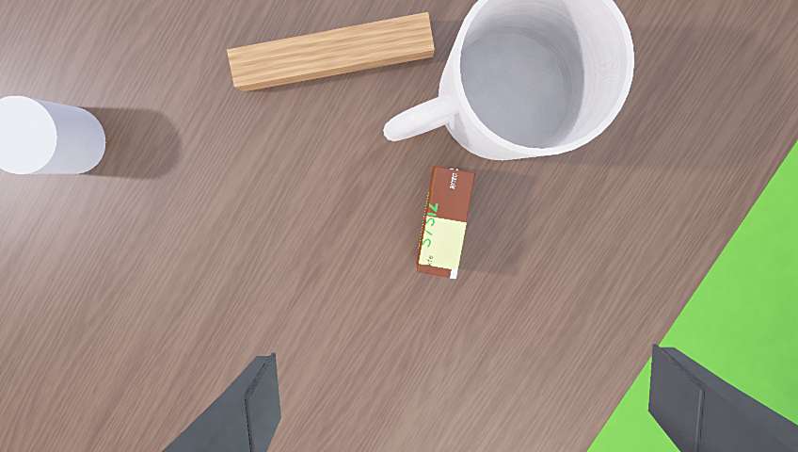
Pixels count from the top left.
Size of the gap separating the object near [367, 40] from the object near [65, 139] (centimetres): 9.1 centimetres
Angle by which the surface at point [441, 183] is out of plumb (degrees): 90 degrees
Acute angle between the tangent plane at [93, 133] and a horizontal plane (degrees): 90 degrees
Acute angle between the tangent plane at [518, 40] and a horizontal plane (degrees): 0 degrees
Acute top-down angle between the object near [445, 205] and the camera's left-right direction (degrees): 80 degrees
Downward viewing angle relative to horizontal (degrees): 84 degrees
